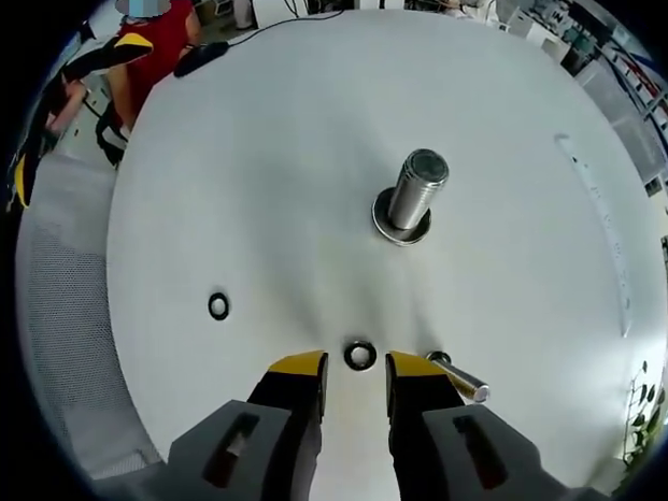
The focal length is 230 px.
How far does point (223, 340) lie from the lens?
0.136m

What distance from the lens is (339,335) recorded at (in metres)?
0.132

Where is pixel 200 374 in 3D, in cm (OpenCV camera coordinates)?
(-10.1, 9.1, 13.0)

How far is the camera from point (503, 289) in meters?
0.129

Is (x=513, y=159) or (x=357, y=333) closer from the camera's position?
(x=357, y=333)

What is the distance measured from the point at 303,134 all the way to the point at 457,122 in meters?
0.143

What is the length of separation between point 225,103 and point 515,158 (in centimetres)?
31.1

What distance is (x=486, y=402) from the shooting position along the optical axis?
109 mm

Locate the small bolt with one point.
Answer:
[456, 376]

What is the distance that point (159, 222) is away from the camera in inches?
6.54

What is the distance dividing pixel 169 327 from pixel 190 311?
0.098ft

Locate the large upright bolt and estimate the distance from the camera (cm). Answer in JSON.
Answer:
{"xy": [412, 195], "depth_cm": 9.2}

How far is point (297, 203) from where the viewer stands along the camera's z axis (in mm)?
156

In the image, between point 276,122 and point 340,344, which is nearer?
point 340,344

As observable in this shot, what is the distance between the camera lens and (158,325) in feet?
0.466

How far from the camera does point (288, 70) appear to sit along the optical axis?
20.6 cm

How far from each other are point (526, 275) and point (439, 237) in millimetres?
83

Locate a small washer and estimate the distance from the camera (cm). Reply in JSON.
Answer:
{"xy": [360, 355], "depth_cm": 12.8}

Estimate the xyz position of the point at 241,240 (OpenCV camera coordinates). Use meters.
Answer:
(-0.065, -0.007, 0.153)
